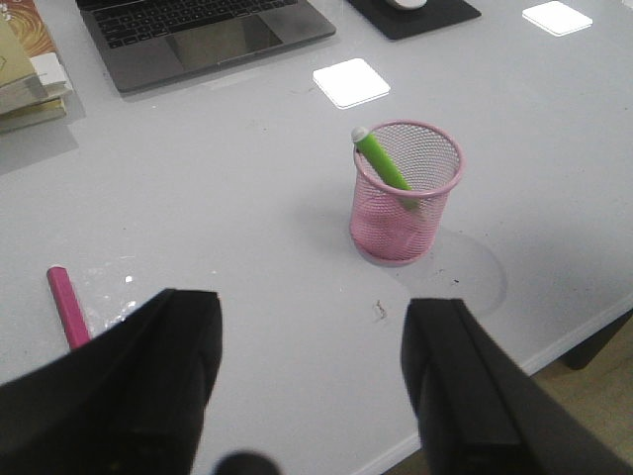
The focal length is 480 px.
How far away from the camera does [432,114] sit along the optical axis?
577mm

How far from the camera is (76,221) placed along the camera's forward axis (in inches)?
18.37

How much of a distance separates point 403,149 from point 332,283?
0.437 ft

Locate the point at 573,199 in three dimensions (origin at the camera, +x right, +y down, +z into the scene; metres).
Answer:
(0.259, -0.016, 0.496)

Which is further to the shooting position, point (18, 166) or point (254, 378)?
point (18, 166)

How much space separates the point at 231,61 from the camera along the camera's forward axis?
0.630 metres

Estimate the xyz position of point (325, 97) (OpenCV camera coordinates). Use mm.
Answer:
(10, -144, 594)

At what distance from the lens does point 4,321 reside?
400 mm

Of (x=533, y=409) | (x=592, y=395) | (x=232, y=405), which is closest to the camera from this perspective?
(x=533, y=409)

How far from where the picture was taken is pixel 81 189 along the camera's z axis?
0.492 metres

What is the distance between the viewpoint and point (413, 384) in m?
0.104

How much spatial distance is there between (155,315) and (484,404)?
0.064 metres

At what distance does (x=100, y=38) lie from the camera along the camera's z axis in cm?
64.8

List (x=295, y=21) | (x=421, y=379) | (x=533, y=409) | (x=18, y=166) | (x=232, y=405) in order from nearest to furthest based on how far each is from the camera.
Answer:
(x=533, y=409) → (x=421, y=379) → (x=232, y=405) → (x=18, y=166) → (x=295, y=21)

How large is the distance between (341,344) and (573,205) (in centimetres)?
28.2

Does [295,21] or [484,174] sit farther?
[295,21]

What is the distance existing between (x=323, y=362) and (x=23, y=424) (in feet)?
1.091

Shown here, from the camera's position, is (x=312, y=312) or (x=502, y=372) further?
(x=312, y=312)

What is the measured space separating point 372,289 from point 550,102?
35.3 centimetres

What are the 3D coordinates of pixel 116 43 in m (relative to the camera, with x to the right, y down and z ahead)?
(-0.264, -0.226, 0.642)

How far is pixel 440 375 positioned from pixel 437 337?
11 mm

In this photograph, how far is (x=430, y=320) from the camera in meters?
0.103

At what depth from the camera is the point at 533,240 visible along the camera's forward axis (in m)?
0.462
